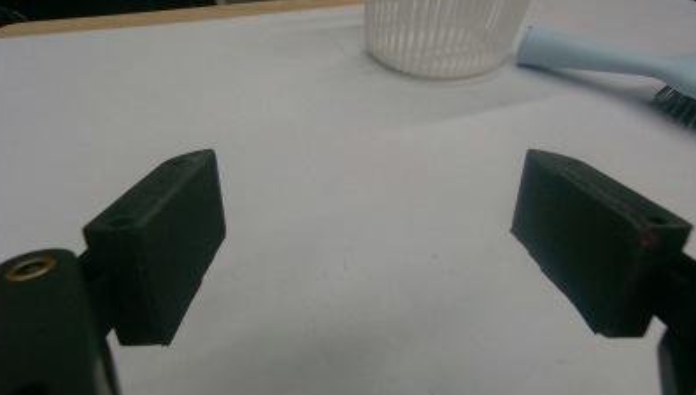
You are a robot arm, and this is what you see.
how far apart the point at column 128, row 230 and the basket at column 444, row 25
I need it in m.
0.262 meters
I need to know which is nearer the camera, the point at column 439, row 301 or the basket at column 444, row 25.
The point at column 439, row 301
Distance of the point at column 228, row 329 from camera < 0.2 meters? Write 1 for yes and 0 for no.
1
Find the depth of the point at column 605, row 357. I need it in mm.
145 millimeters
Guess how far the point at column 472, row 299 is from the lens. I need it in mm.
160 millimeters
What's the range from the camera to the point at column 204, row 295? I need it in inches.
6.0 inches
